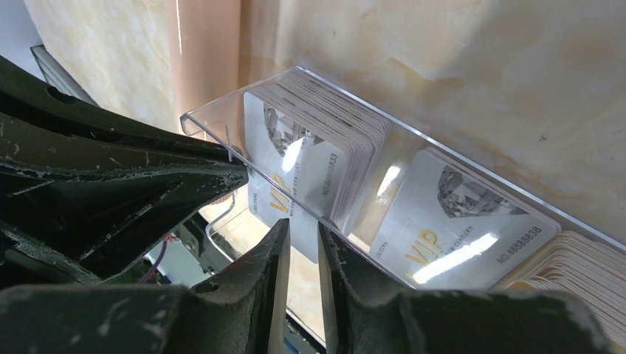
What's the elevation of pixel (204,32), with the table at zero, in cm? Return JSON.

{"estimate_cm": 2.9}

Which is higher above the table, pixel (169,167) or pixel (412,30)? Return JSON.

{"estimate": "pixel (169,167)"}

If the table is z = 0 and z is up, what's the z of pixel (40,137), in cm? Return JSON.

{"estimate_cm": 10.4}

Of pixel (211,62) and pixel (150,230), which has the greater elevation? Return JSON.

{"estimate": "pixel (150,230)"}

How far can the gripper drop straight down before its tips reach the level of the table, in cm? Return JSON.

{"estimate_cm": 4.1}

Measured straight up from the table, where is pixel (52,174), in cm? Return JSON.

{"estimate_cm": 10.7}

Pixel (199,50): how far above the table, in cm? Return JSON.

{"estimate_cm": 3.1}

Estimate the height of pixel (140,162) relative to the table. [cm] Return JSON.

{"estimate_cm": 8.2}

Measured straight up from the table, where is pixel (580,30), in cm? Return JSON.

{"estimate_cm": 0.0}

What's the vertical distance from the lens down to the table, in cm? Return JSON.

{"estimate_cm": 11.3}

